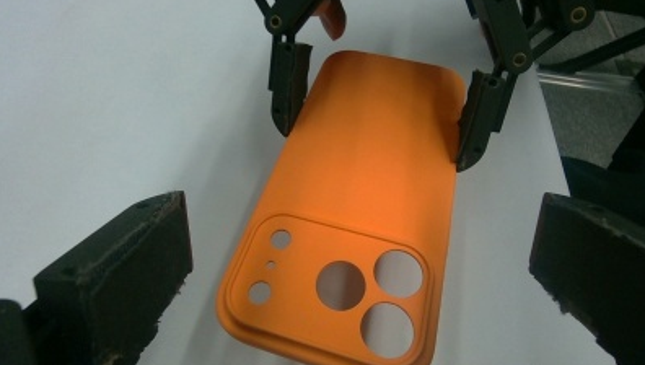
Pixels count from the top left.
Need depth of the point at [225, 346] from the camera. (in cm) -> The depth is 16.4 centimeters.
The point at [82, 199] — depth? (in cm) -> That's 20.5 centimeters.
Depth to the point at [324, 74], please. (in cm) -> About 18.3 centimeters.
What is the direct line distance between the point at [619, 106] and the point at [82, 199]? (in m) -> That's roughly 1.603 meters.
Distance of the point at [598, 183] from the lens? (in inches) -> About 11.8 inches.
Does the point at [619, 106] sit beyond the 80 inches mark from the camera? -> no
